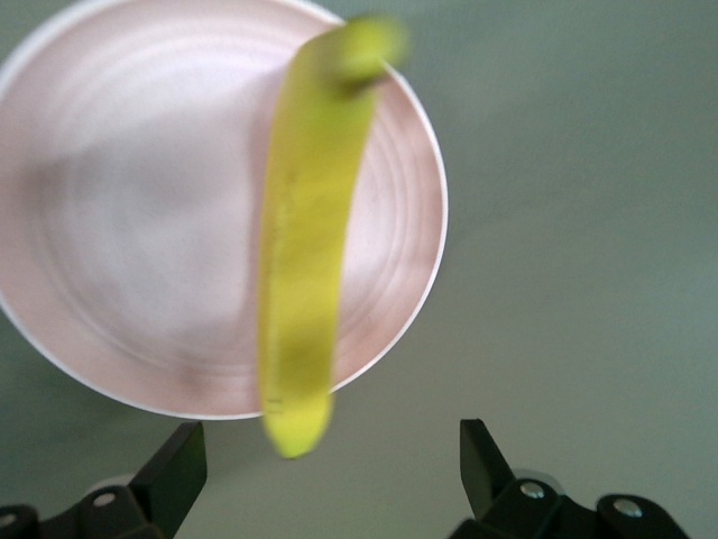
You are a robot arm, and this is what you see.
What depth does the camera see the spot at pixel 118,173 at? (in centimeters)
19.1
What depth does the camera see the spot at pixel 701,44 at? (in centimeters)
24.1
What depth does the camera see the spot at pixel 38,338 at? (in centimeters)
19.3
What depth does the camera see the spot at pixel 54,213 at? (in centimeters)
18.9
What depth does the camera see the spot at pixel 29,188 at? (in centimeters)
18.1
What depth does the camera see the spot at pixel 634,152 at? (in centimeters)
25.9
